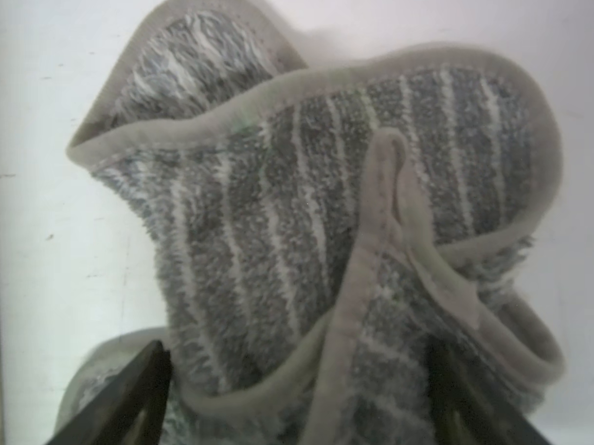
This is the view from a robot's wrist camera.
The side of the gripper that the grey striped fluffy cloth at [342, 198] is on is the right.
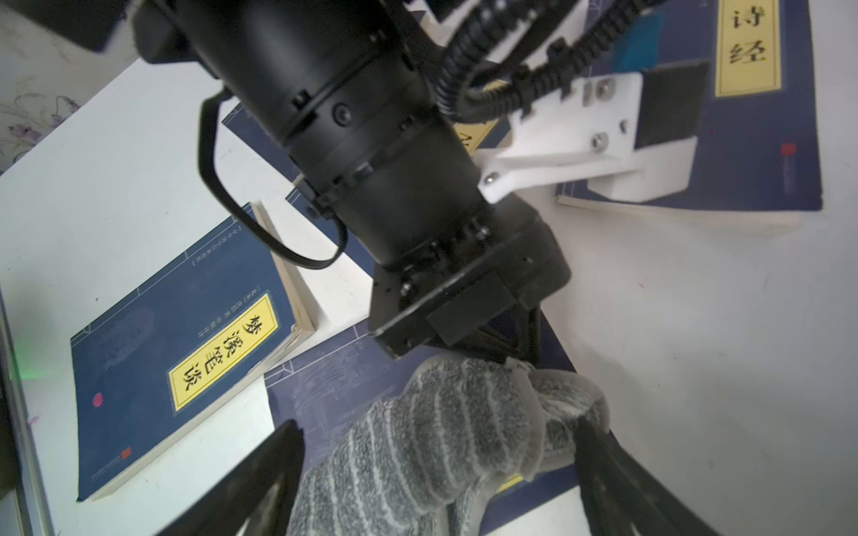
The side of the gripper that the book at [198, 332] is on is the left.
